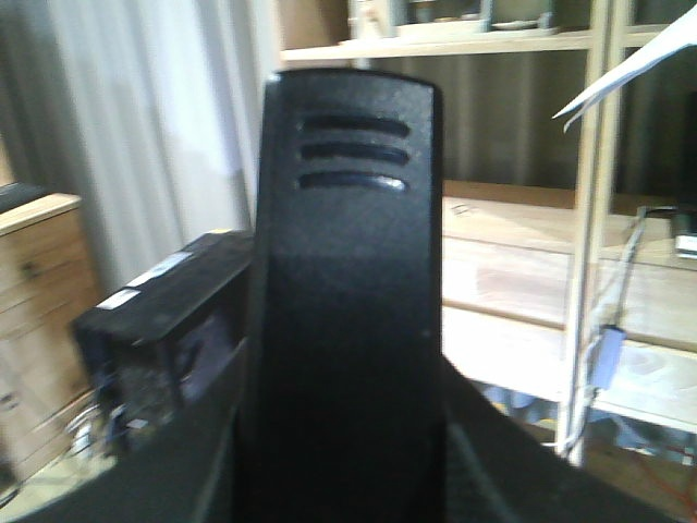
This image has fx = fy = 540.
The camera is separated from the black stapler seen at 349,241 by 9.0 centimetres.
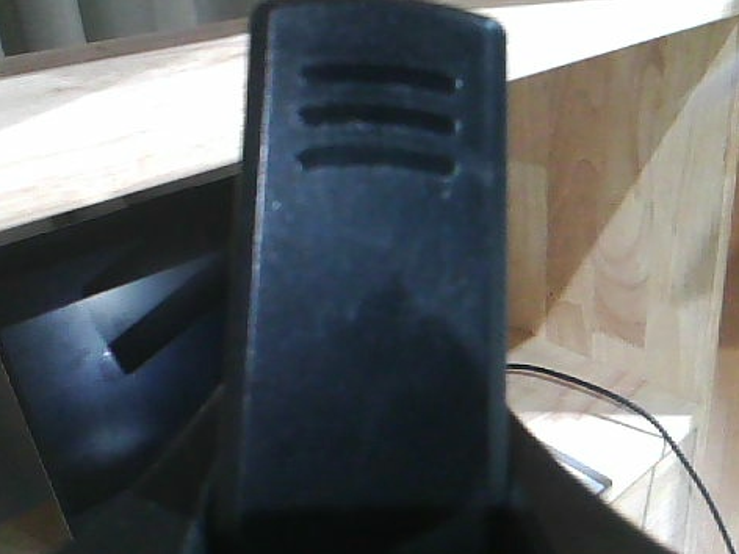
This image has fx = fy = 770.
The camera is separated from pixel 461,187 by 8.9 centimetres.
